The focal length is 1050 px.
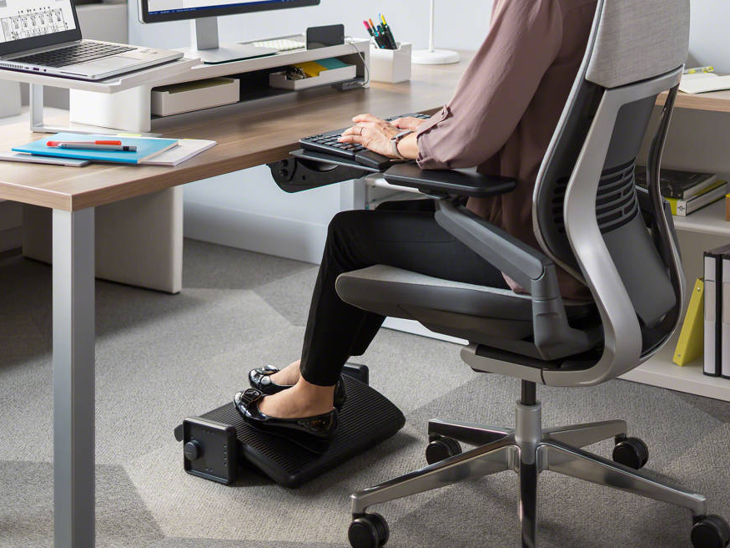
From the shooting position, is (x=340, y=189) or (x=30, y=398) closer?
(x=30, y=398)

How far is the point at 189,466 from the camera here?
2.24 metres

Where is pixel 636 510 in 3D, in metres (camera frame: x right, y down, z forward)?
(0.54, 0.47, 2.09)

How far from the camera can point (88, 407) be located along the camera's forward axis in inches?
65.9

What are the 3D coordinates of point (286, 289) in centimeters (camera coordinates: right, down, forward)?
(-25, 5, 342)

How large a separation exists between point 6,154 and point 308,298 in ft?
5.37

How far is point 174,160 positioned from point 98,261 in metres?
1.91

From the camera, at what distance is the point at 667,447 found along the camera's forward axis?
2.35 m

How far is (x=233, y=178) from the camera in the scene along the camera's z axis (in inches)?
153

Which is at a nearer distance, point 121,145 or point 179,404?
point 121,145

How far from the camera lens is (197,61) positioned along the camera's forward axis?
2.09 m

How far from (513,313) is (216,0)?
103 centimetres

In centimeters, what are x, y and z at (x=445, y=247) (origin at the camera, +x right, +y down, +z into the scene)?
(14, -4, 180)

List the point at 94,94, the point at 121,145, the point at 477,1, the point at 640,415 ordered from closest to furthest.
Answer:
the point at 121,145 < the point at 94,94 < the point at 640,415 < the point at 477,1

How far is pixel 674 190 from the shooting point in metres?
2.66

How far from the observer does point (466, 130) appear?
1636 mm

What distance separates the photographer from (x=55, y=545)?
5.74ft

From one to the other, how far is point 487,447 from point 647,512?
0.37 m

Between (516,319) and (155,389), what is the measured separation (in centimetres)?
127

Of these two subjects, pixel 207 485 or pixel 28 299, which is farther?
pixel 28 299

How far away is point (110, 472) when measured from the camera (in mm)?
2239

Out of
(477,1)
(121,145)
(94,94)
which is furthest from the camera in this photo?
(477,1)

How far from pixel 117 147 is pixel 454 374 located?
1.29 m
